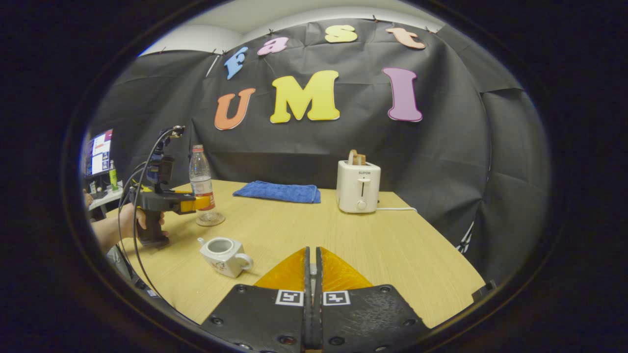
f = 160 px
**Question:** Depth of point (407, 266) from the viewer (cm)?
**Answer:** 20.8 centimetres

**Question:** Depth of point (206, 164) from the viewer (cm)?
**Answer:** 32.8 centimetres

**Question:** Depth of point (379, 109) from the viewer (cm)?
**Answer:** 54.6 centimetres

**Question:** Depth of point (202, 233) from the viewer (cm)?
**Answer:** 29.3 centimetres

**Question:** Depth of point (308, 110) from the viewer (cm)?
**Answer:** 66.5 centimetres

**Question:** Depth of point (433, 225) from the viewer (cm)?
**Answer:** 56.0 centimetres

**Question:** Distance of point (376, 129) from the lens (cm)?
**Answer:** 58.5 centimetres

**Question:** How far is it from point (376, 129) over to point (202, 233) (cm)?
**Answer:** 72.3 centimetres

